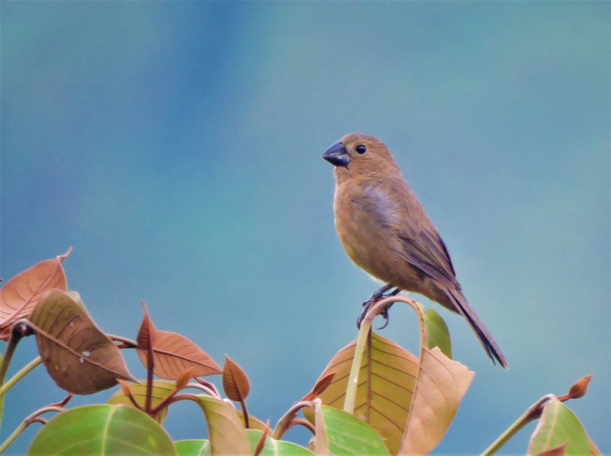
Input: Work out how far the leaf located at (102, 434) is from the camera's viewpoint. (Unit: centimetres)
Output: approximately 41.9cm
